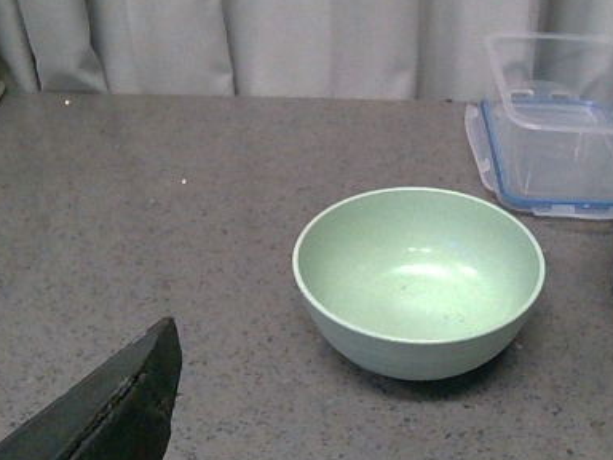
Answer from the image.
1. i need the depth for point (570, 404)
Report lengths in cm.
32.8 cm
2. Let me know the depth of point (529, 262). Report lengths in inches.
13.7 in
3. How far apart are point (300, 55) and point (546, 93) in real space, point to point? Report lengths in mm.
267 mm
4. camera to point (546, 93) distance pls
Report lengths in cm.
65.7 cm
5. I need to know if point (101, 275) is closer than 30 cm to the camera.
No
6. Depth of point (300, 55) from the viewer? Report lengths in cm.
66.4 cm
